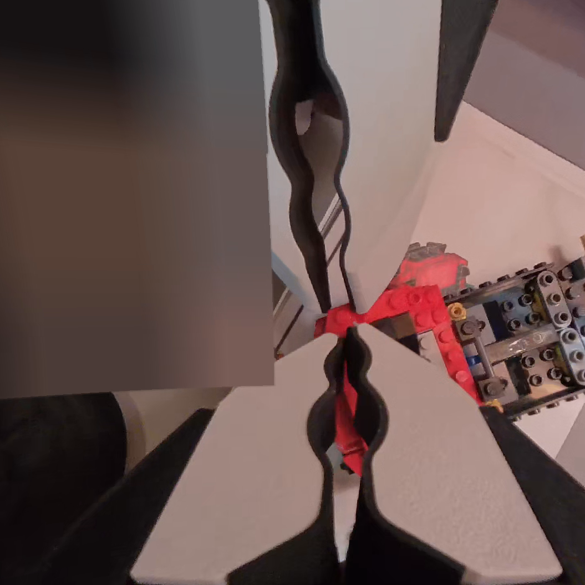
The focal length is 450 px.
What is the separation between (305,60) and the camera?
0.14 m

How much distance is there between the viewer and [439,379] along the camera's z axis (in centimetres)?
9.8

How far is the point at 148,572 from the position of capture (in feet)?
0.20

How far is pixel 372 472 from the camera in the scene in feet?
0.24

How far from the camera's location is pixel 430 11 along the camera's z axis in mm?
102

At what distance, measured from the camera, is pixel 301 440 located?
83 mm

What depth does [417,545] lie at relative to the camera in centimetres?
6.0
